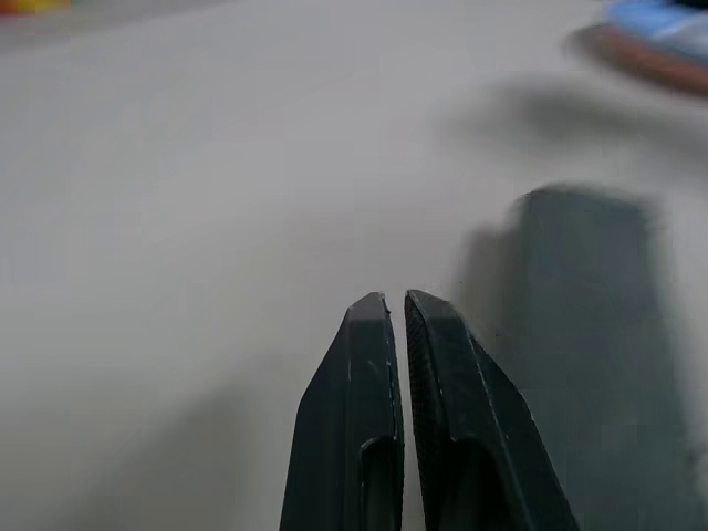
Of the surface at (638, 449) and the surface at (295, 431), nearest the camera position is the surface at (295, 431).
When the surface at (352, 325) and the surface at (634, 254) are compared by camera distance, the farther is the surface at (634, 254).
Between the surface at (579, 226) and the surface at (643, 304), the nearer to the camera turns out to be the surface at (643, 304).
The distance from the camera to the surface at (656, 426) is 122 millimeters.
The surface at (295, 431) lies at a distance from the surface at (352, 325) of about 22 millimeters.
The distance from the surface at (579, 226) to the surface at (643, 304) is 41 millimeters.
